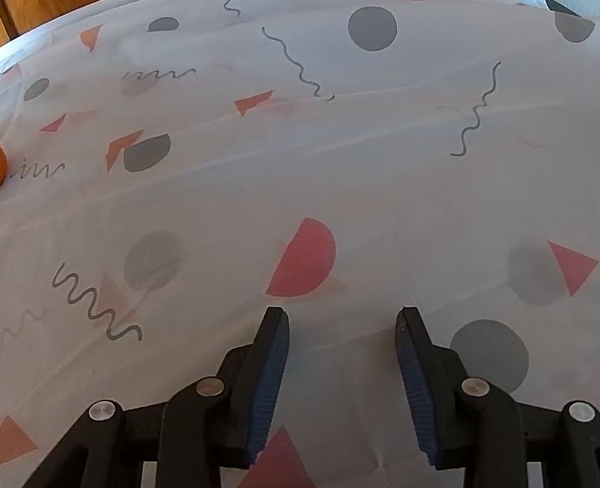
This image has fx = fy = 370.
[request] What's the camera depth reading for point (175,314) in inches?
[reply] Relative to the camera, point (175,314) sits at a depth of 5.3 inches.
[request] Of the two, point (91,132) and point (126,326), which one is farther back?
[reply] Comparing point (91,132) with point (126,326), the object at greater depth is point (91,132).
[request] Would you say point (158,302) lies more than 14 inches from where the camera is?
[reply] No.
